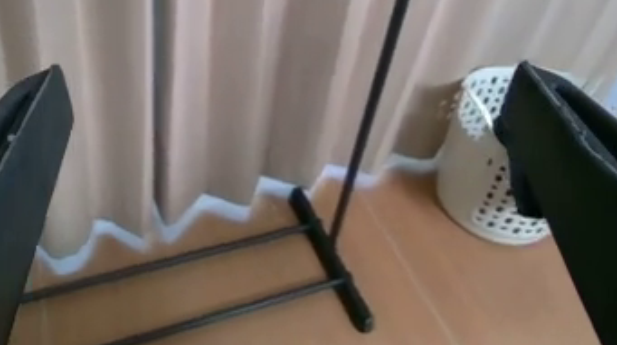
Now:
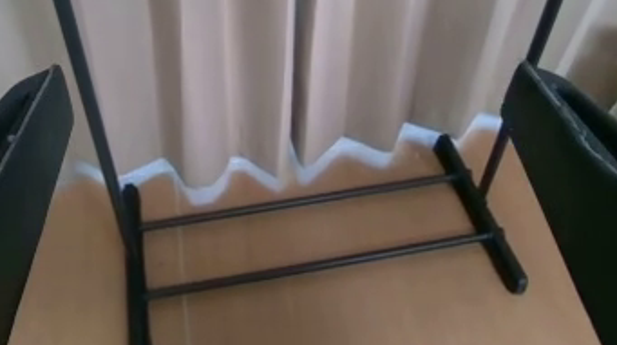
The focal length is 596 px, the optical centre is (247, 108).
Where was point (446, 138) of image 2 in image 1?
[299, 189]
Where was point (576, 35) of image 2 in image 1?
[404, 93]
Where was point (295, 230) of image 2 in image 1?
[162, 291]
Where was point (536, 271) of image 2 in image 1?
[381, 312]
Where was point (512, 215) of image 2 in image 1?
[361, 260]
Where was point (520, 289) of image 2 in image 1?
[367, 330]
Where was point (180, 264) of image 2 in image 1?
[44, 340]
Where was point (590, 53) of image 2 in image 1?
[416, 109]
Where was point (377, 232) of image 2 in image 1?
[240, 286]
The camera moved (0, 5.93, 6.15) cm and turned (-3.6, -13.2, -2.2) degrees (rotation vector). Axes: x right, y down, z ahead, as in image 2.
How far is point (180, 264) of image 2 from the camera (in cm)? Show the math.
In image 1: (44, 340)
Lens distortion: small
With the camera's turn undone = (44, 340) rotated by (3.6, 13.2, 2.2) degrees = (184, 283)
Parallax in y = 283 - 264 = 19 px
Pixels from centre = 283 - 108 = 175 px
Depth = (focal length × move down - pixels from centre × move ahead) / parallax = (596 × 5.93 - 175 × 6.15) / 19 = (3534.28 - 1076.25) / 19 = 2458.03 / 19 = 129.4 cm
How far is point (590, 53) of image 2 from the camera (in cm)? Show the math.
In image 1: (416, 109)
Lens distortion: small
With the camera's turn undone = (416, 109) rotated by (3.6, 13.2, 2.2) degrees = (579, 80)
Parallax in y = 80 - 53 = 27 px
Pixels from centre = 80 - 108 = -28 px
Depth = (focal length × move down - pixels from centre × move ahead) / parallax = (596 × 5.93 - (-28) × 6.15) / 27 = (3534.28 - (-172.2)) / 27 = 3706.48 / 27 = 137.3 cm
